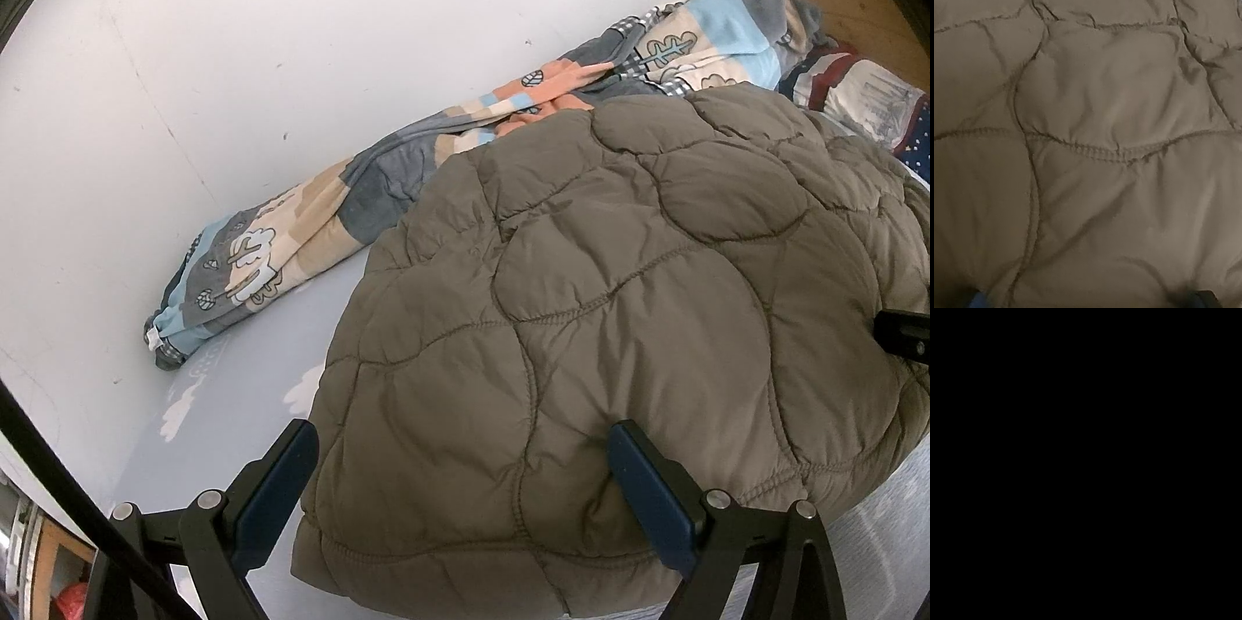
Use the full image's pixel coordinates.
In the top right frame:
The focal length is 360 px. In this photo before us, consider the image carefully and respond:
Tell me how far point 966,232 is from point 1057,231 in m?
0.032

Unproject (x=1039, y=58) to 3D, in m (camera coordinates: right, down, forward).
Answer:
(-0.023, -0.046, 0.167)

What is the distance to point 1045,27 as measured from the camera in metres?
0.189

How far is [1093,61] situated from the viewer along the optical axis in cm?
16.9

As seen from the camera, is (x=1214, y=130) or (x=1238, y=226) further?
(x=1214, y=130)

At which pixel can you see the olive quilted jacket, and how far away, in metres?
(1070, 173), 0.129 metres

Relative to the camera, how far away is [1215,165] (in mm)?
135

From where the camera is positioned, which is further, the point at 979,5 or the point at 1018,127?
the point at 979,5

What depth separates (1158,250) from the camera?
0.116 m

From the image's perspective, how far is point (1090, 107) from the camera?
0.148 meters

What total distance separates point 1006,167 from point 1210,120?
90 millimetres

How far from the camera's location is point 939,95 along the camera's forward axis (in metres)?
0.151

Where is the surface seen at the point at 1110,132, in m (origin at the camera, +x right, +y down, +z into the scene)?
(0.009, -0.009, 0.140)

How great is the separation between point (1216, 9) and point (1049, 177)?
0.177 meters

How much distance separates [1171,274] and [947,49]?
0.516 ft

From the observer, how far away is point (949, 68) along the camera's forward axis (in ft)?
0.542

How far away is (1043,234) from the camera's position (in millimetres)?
118

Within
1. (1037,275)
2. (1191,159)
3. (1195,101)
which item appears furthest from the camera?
(1195,101)
